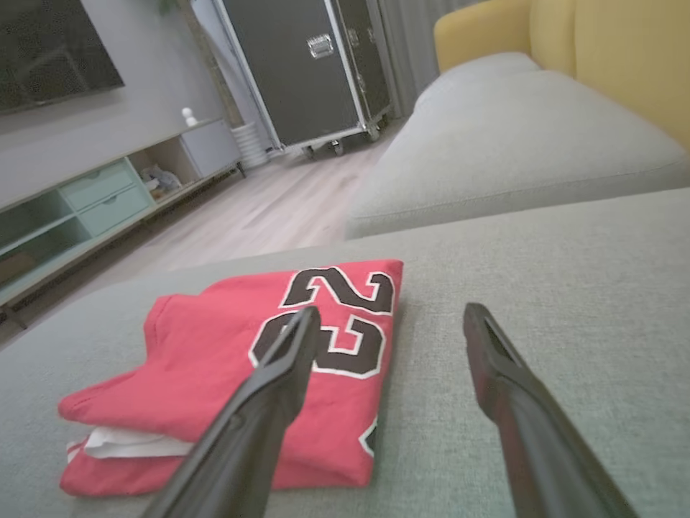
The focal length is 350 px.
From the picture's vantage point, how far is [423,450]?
0.525ft

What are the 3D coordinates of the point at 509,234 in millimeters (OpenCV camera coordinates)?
(149, -22, 309)

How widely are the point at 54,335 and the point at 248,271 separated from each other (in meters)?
0.269

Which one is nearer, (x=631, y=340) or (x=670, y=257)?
(x=631, y=340)

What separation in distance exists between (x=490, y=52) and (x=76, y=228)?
2.608 m

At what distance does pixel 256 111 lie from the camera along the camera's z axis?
12.218ft

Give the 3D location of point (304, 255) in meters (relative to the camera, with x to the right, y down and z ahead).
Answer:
(-0.048, -0.003, 0.439)

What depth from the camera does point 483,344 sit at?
0.086 metres

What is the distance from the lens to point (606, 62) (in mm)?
851

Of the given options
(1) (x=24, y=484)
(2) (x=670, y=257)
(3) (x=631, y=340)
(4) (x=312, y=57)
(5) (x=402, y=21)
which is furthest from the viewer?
(5) (x=402, y=21)

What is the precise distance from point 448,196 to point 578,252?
11.98 inches

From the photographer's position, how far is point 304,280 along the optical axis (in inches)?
9.72

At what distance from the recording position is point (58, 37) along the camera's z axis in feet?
7.333

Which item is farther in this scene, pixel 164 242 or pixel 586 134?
pixel 164 242

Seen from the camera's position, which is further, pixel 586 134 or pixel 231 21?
pixel 231 21

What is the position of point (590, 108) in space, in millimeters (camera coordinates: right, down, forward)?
(468, -289, 643)

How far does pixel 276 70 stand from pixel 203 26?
1.145 meters

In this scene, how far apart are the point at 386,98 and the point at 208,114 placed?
1.547 m

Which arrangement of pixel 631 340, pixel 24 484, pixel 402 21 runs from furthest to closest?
pixel 402 21
pixel 24 484
pixel 631 340

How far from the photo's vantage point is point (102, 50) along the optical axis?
246.0 centimetres

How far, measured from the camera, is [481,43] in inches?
89.18

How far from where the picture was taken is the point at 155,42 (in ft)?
9.623

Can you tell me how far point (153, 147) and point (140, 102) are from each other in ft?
1.161
